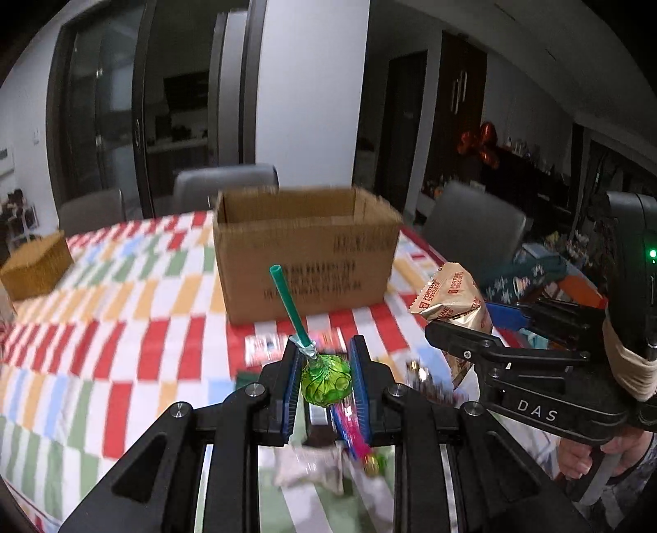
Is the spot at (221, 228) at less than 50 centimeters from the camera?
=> yep
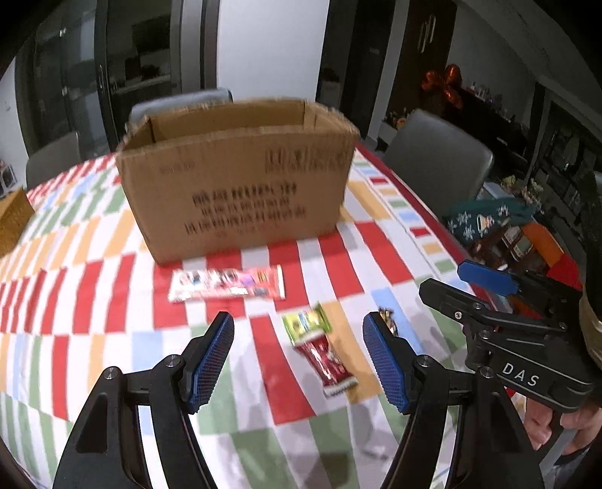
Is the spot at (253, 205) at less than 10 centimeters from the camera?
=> nope
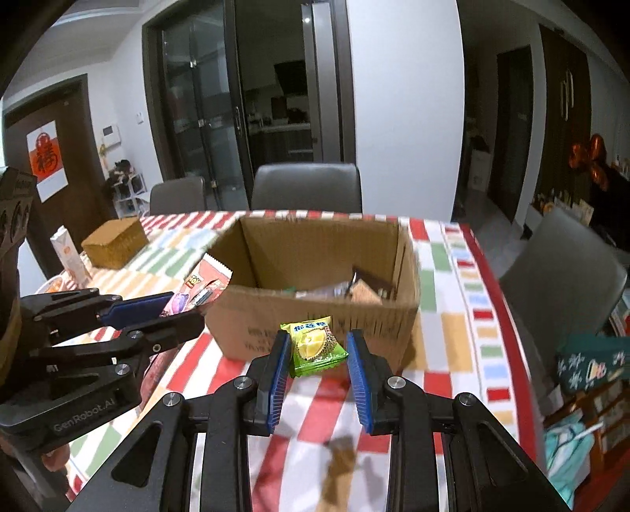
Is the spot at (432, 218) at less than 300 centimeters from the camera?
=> yep
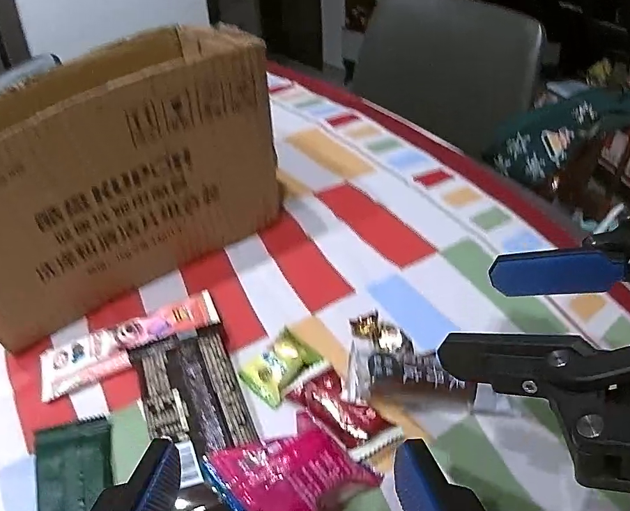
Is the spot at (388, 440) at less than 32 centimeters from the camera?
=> yep
